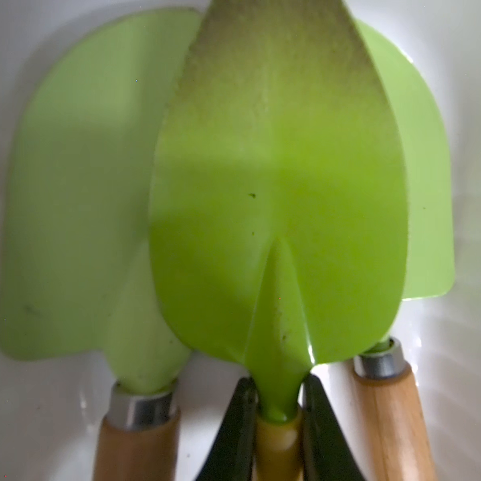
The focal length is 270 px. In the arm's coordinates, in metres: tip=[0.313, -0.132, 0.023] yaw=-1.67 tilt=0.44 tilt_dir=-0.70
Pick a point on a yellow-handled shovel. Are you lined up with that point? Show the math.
Yellow-handled shovel: pixel (278, 209)
Where the gripper would land: (279, 387)
Error right in the image ≈ -0.005 m
Error up in the image ≈ 0.059 m
Image right, in the arm's axes = (cos(yaw), sin(yaw)) = (cos(-1.67), sin(-1.67)) = (-0.099, -0.995)
Image up, in the arm's axes = (-sin(yaw), cos(yaw)) = (0.995, -0.099)
Move = error right × image right + error up × image up = -0.005 × (-0.099, -0.995) + 0.059 × (0.995, -0.099) = (0.059, -0.001) m
Target = tip + move = (0.313, -0.132) + (0.059, -0.001) = (0.372, -0.133) m
Length of the move = √(0.059² + (-0.001)²) = 0.059 m
Lined up (within 0.02 m)? 0.059 ≥ 0.02, so no
